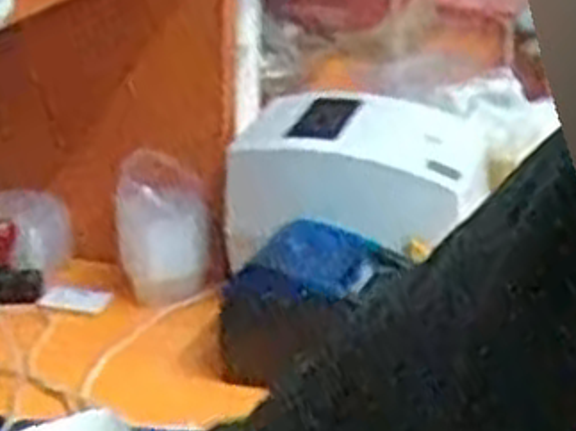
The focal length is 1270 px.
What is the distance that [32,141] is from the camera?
1.30 m

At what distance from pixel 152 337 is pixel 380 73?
86.9 centimetres

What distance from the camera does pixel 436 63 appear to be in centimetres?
192.2

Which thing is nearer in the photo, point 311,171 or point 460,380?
point 460,380

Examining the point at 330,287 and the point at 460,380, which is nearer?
the point at 460,380

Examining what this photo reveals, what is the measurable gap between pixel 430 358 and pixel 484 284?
24mm

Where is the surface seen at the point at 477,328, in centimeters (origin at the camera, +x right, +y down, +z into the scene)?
(5.0, 3.0, 33.4)

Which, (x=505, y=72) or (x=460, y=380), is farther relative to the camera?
(x=505, y=72)

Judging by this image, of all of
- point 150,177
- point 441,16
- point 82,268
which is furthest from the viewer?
point 441,16

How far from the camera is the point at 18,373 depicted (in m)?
1.03

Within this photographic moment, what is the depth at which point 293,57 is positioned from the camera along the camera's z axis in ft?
5.67

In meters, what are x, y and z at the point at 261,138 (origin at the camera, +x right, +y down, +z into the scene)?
(-0.023, -0.067, 1.110)

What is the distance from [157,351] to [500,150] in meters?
0.38

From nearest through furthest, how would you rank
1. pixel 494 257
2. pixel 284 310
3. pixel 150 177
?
1. pixel 494 257
2. pixel 284 310
3. pixel 150 177

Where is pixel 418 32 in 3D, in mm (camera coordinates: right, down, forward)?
(198, -278, 1940)

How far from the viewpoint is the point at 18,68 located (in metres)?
1.19

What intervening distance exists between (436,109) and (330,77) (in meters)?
0.59

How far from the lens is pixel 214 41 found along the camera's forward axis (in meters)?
1.25

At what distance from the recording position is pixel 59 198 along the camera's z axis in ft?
4.01

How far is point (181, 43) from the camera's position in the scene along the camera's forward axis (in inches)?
47.46

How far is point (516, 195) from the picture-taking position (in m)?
0.32

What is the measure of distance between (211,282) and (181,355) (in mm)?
106

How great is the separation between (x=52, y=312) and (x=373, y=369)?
0.85m
